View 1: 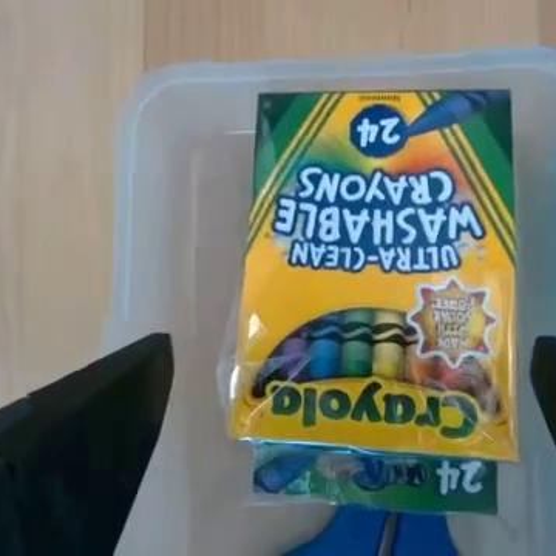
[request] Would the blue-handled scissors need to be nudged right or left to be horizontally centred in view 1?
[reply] left
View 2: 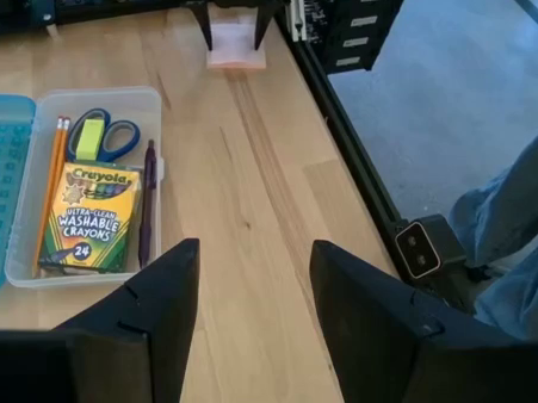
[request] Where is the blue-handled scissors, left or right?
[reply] left
